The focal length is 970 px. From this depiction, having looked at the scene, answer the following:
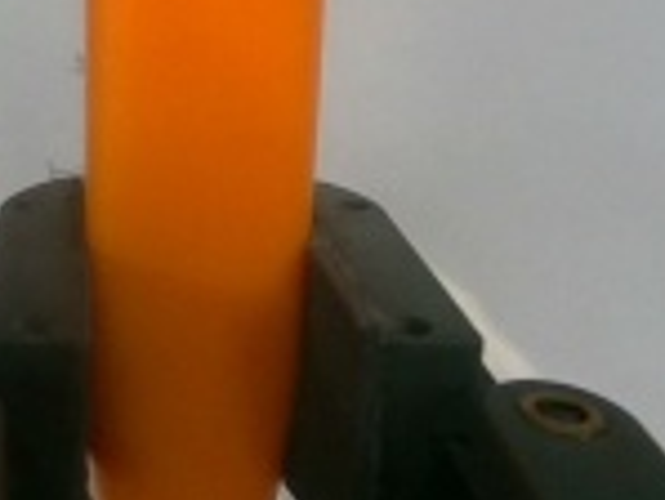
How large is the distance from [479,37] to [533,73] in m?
0.015

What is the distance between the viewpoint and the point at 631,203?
0.226m

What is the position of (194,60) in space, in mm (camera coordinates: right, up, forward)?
(-12, 17, 85)

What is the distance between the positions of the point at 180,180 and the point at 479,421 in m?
0.032

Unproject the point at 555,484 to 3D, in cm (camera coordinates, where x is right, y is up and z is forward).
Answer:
(1.4, -1.5, 7.0)

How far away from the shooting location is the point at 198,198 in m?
0.088

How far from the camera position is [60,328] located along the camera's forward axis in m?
0.075

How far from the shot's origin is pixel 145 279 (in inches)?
3.48

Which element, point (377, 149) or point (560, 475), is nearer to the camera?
point (560, 475)

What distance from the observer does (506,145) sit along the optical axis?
0.755 ft

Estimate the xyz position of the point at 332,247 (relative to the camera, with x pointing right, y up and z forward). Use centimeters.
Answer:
(0.0, 0.0, 9.4)

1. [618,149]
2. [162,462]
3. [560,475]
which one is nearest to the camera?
[560,475]

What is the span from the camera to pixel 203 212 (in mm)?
88

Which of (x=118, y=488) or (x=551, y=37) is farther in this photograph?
(x=551, y=37)

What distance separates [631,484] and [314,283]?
0.032 m

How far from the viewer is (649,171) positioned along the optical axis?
0.750 feet

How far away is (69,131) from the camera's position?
236 mm

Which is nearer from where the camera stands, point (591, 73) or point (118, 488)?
point (118, 488)

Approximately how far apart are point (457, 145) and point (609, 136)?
32 millimetres

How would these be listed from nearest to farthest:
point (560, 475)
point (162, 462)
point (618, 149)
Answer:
point (560, 475)
point (162, 462)
point (618, 149)

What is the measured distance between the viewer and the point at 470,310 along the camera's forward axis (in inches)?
8.59

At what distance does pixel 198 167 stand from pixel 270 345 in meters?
0.019
